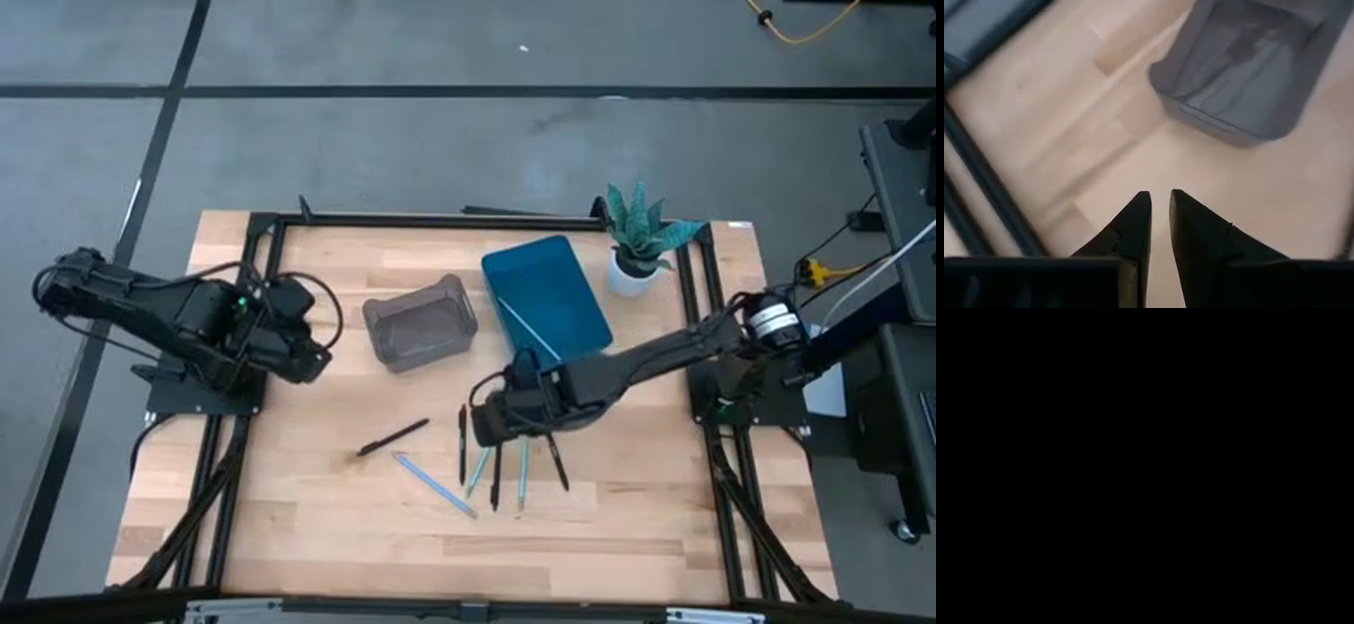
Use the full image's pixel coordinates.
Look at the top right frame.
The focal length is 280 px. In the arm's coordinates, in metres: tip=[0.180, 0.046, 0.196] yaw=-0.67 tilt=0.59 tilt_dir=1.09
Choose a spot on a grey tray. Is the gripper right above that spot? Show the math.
Grey tray: pixel (1245, 69)
Going straight down, the gripper lands at: (1161, 216)
Offset right in the image ≈ 0.105 m
Offset up in the image ≈ 0.171 m
Image right, in the arm's axes = (cos(yaw), sin(yaw)) = (cos(-0.67), sin(-0.67)) = (0.784, -0.621)
Image up, in the arm's axes = (-sin(yaw), cos(yaw)) = (0.621, 0.784)
Move = offset right * image right + offset up * image up = 0.105 * (0.784, -0.621) + 0.171 * (0.621, 0.784) = (0.189, 0.069) m
Target = tip + move = (0.180, 0.046) + (0.189, 0.069) = (0.369, 0.115) m
Length of the move = sqrt(0.189^2 + 0.069^2) = 0.201 m
Lined up (within 0.02 m)? 0.201 >= 0.02, so no
